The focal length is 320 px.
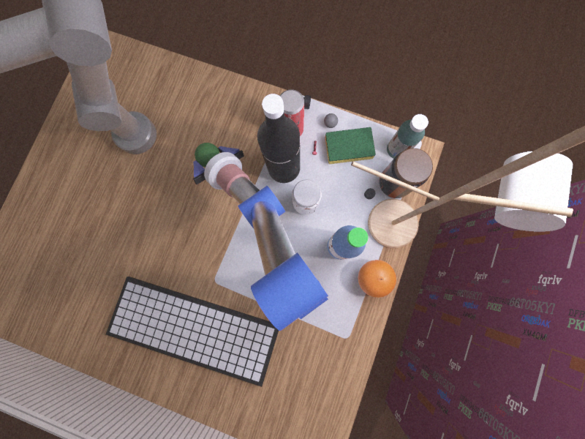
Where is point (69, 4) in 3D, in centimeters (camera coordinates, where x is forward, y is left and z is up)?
(41.7, 28.6, 27.7)

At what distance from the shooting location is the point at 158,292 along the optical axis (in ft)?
2.33

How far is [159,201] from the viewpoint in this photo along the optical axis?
75.6cm

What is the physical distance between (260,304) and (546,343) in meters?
0.67

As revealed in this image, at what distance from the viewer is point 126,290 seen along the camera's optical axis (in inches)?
28.05

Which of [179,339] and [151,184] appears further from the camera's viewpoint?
[151,184]

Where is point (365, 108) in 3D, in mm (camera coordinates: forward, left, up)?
(1543, -350, 527)

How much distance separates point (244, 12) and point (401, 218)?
1504 mm

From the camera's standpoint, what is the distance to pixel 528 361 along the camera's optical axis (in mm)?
688

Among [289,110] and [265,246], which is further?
[289,110]

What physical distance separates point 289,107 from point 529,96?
147.6 centimetres

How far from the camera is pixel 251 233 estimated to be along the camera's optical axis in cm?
73.9

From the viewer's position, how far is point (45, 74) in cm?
161.5

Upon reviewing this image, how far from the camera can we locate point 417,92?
1547 millimetres

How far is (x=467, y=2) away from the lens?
5.271 ft

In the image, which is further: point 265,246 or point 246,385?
point 246,385

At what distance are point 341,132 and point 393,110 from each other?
3.065 ft

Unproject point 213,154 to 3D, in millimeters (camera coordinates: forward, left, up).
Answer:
(629, 154, 127)

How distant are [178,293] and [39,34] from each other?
1.649 feet

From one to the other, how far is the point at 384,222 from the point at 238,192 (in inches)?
13.42

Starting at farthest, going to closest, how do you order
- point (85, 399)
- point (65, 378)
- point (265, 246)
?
point (65, 378) > point (85, 399) > point (265, 246)

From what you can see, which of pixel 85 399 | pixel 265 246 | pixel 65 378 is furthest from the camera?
pixel 65 378

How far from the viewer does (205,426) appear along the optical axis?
2.228 ft
